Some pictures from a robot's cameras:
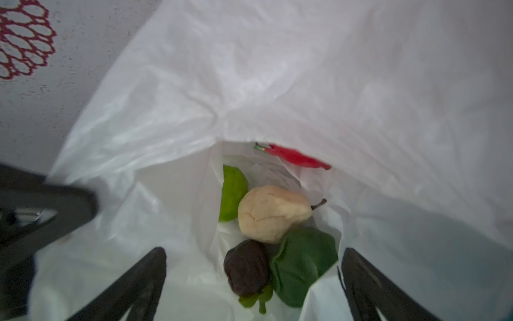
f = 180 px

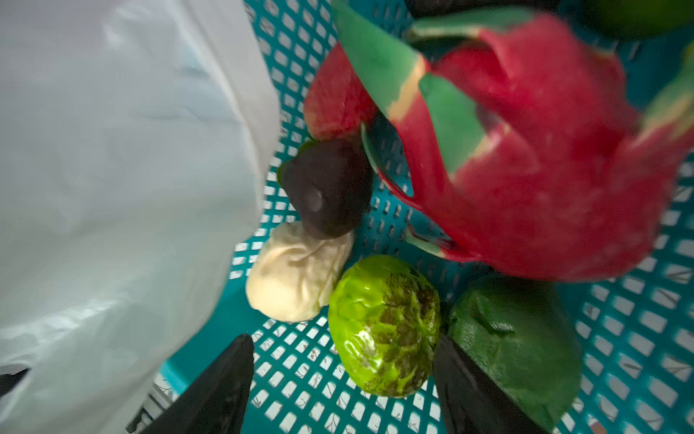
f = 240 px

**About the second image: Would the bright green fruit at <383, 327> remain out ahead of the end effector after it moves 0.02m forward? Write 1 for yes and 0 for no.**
1

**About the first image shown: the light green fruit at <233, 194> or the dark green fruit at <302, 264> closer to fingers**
The dark green fruit.

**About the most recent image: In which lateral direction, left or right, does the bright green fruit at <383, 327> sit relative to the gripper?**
Right.

